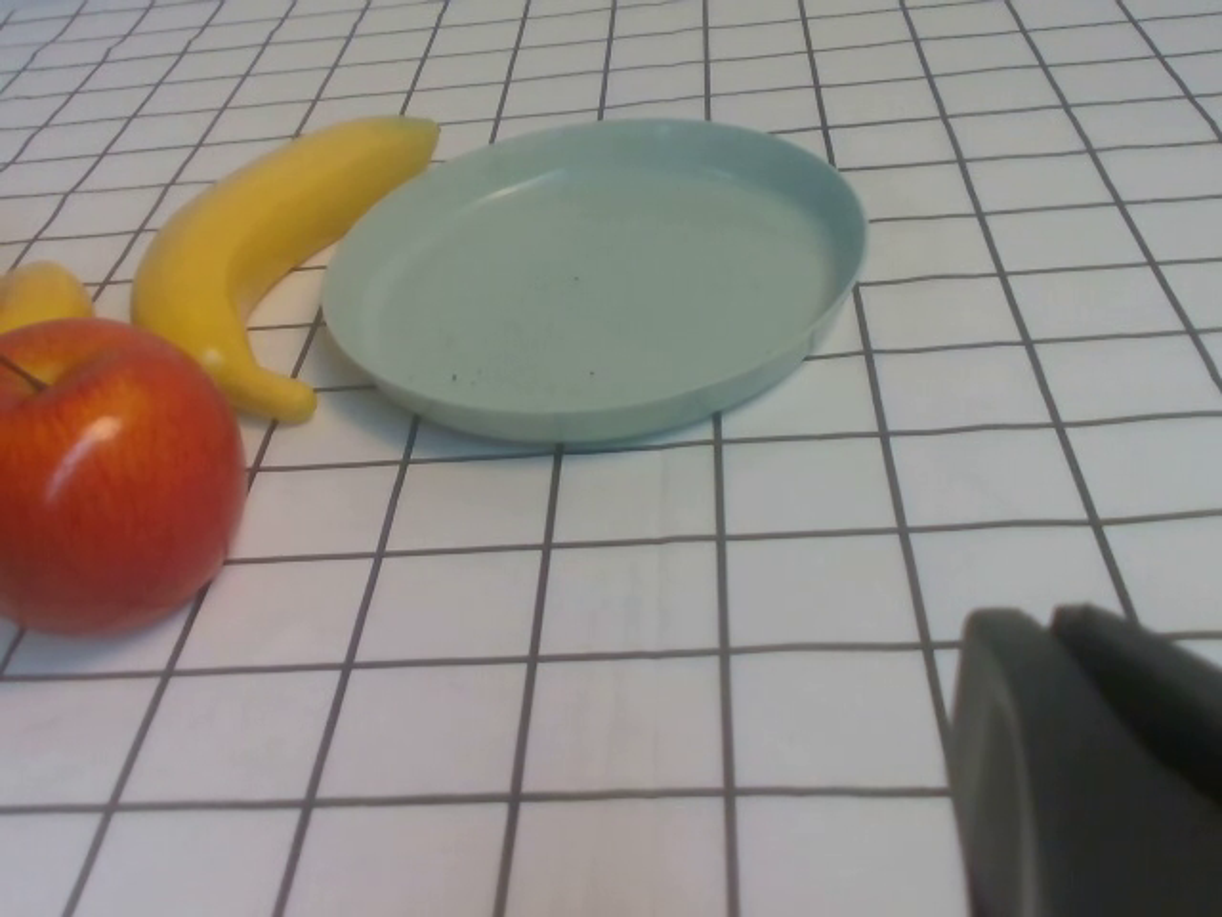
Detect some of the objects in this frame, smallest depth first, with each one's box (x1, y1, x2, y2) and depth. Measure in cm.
red apple: [0, 319, 246, 634]; 28.3 cm
yellow banana: [132, 117, 439, 422]; 38.5 cm
yellow banana: [0, 262, 94, 332]; 39.3 cm
light green plate: [323, 120, 867, 443]; 40.8 cm

